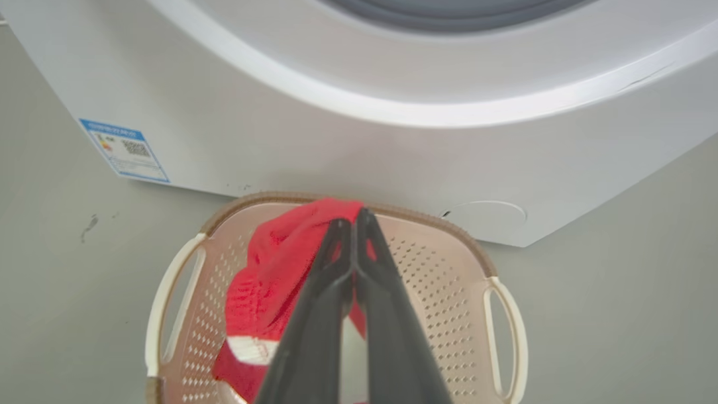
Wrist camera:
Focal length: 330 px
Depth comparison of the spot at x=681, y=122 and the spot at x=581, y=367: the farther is the spot at x=581, y=367.
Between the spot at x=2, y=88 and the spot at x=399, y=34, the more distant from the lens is the spot at x=2, y=88.
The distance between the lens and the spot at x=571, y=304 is 51 cm.
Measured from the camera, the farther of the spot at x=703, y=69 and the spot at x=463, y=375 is the spot at x=463, y=375.
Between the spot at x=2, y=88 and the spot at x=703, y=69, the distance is 89 cm.
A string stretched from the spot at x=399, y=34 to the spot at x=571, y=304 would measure 49 cm.
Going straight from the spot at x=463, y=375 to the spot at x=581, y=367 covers 25 cm.
